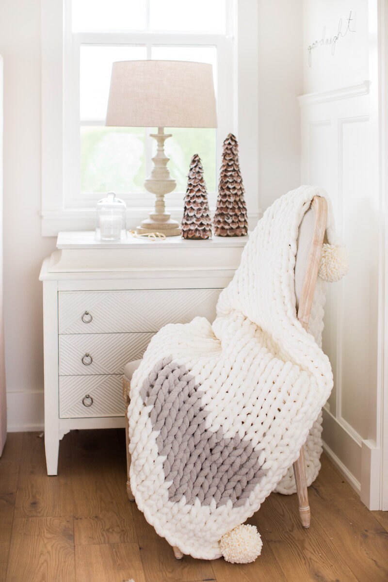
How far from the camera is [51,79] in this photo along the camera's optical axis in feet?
9.05

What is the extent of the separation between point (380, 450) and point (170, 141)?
1.57m

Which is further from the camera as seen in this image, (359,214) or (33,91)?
(33,91)

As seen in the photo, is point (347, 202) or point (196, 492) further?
point (347, 202)

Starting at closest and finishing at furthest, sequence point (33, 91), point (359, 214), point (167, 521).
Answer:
point (167, 521) < point (359, 214) < point (33, 91)

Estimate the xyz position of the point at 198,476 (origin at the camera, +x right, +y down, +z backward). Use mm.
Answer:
(13, 520, -1932)

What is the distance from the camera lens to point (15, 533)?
2080 millimetres

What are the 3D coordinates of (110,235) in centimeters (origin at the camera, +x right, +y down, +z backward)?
(-31, -20, -253)

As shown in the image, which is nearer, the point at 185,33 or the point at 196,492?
the point at 196,492

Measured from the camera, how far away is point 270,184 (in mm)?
2949

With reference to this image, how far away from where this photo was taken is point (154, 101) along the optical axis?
2.44 m

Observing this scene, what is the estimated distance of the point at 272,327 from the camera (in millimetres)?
2062

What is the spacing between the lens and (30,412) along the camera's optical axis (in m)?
2.93

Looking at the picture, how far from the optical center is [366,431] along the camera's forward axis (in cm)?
232

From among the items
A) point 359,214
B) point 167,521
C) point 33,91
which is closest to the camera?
point 167,521

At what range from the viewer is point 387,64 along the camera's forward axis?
207 cm

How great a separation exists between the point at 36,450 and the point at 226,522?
1062 millimetres

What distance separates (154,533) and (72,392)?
604 mm

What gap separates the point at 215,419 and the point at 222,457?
0.36 ft

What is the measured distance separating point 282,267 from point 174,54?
1331 millimetres

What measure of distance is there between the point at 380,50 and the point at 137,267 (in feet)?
3.49

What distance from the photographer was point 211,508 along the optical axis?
1.92m

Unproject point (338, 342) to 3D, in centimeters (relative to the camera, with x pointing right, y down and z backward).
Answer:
(53, 19, -254)
